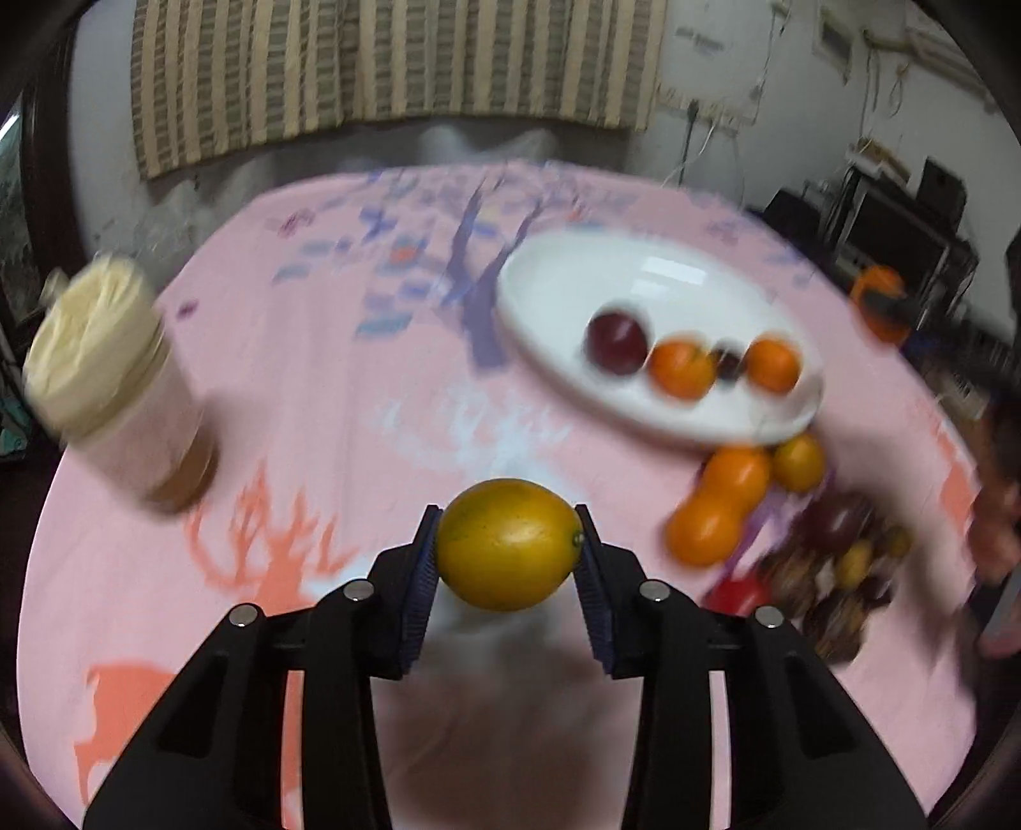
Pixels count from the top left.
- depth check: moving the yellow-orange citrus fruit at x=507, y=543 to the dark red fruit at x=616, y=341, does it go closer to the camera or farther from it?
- farther
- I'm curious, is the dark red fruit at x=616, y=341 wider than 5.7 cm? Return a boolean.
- false
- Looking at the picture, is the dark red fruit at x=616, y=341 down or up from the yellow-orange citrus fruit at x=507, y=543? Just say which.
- up
